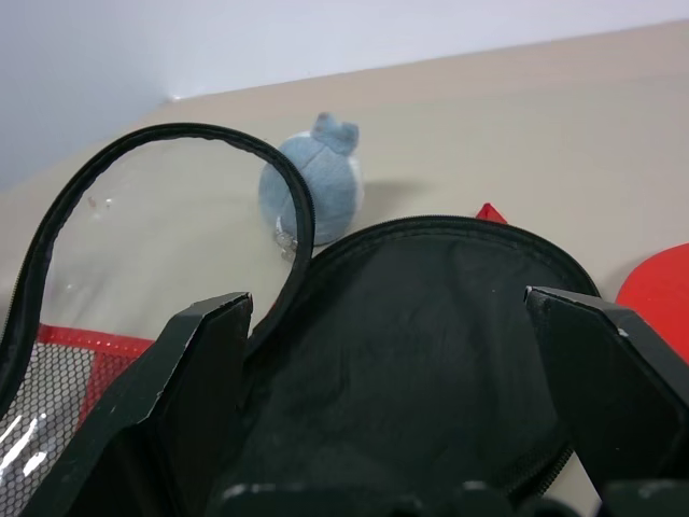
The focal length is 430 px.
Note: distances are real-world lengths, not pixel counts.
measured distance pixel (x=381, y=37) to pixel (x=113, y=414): 67.1 cm
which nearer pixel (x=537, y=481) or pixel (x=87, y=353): pixel (x=537, y=481)
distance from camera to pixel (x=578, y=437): 8.0 cm
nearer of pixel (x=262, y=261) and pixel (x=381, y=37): pixel (x=262, y=261)
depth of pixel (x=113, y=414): 5.7 cm
